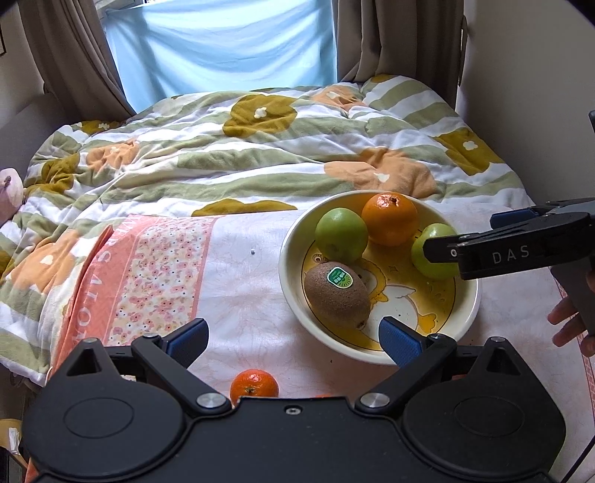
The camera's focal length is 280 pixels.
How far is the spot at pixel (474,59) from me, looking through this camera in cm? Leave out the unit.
79
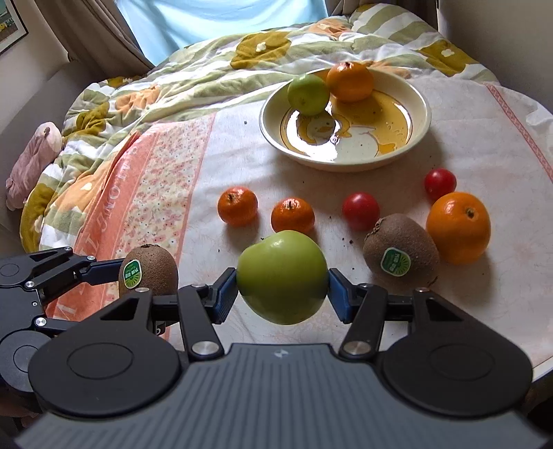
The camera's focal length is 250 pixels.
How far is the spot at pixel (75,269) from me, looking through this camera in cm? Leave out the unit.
14
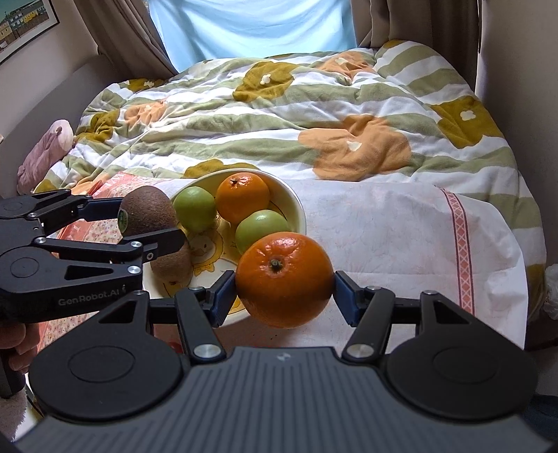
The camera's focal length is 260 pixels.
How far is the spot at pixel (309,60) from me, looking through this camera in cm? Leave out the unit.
99
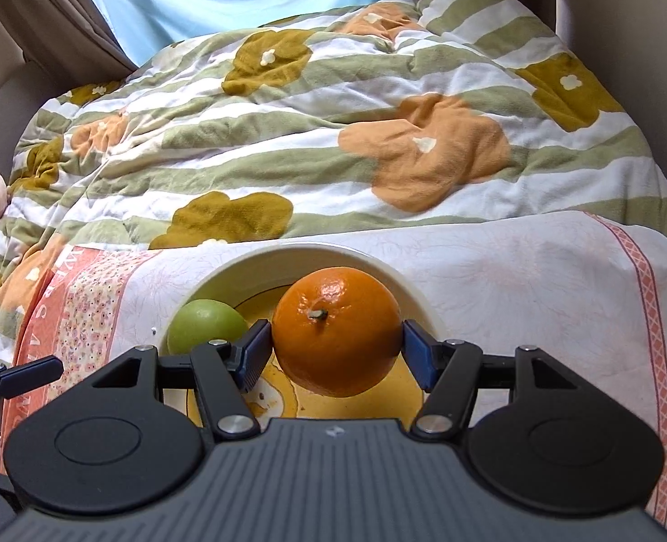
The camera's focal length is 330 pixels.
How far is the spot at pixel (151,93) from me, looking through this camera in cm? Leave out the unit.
83
